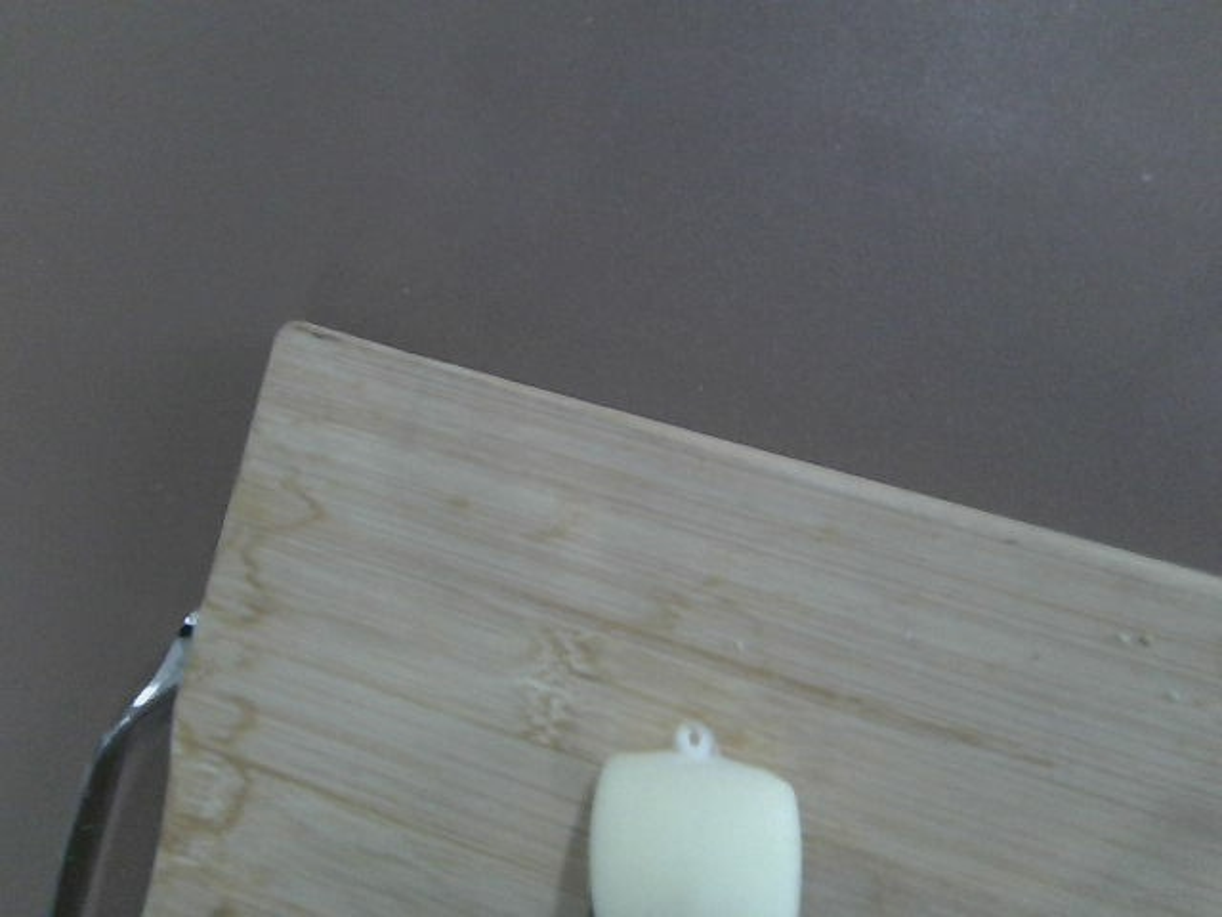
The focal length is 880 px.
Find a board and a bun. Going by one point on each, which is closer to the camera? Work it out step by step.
Board: at (480, 575), depth ~ 16.7 cm
Bun: at (692, 837), depth ~ 13.6 cm
Depths: 13.6 < 16.7
Closer: bun
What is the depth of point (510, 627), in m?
0.166
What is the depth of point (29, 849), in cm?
19.8
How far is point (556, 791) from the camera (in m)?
0.163
